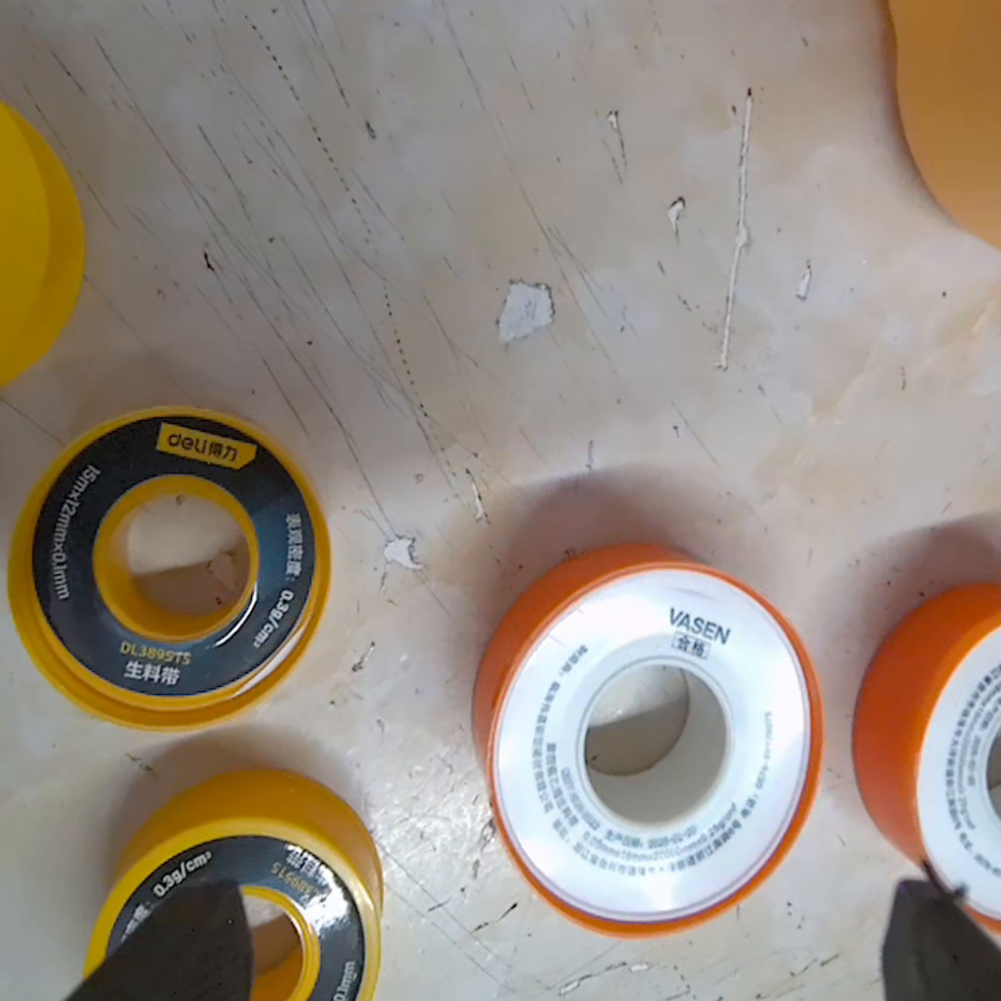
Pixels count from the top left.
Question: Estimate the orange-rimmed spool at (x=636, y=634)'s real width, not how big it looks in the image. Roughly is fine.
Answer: 0.07 metres

